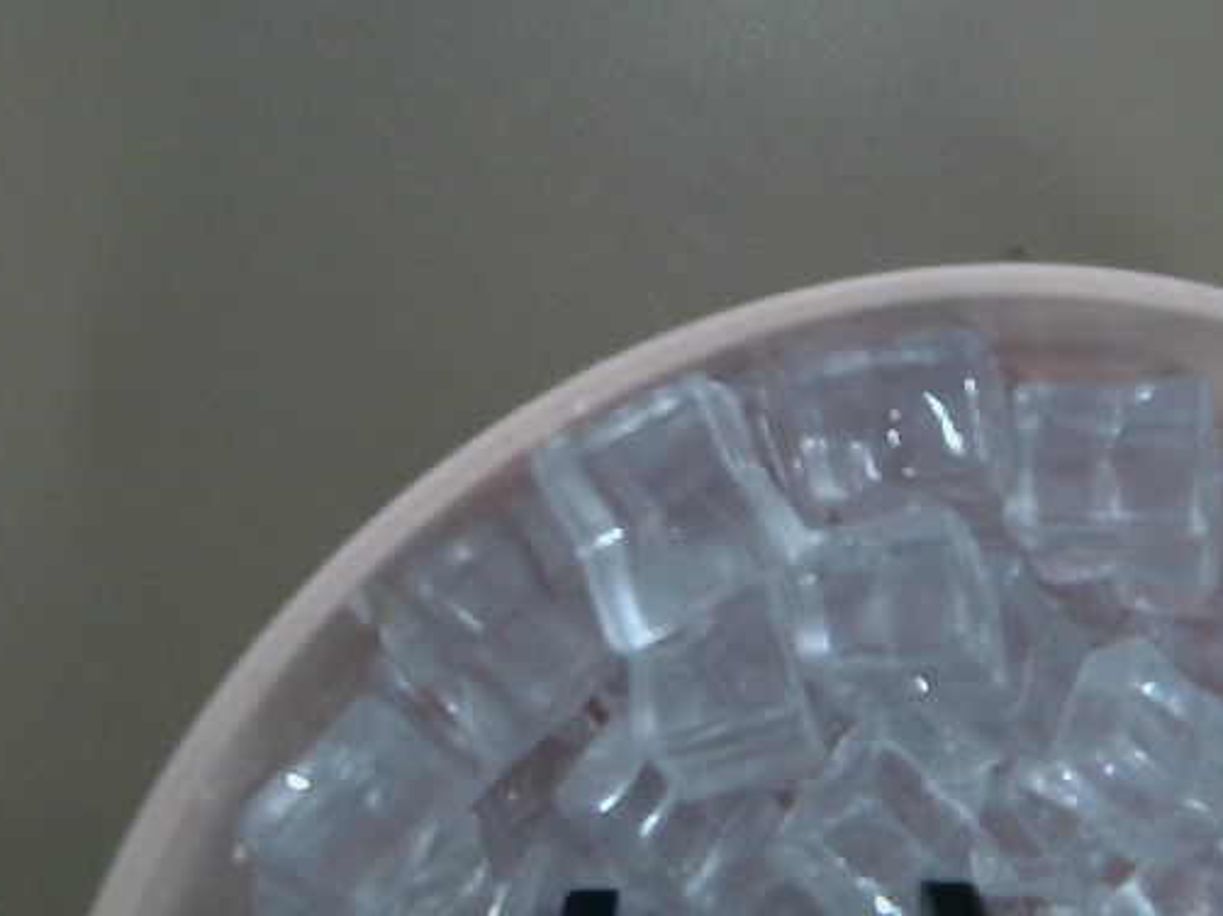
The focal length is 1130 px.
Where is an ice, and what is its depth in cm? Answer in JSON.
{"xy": [663, 500], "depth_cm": 16.6}
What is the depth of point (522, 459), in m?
0.167
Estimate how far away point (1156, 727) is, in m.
0.169
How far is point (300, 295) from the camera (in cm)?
20.6
